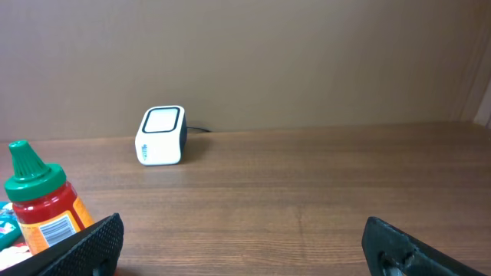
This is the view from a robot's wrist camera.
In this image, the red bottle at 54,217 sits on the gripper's left.
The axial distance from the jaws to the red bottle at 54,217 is 3.5 in.
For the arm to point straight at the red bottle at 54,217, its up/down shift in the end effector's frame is 3.0 in down.
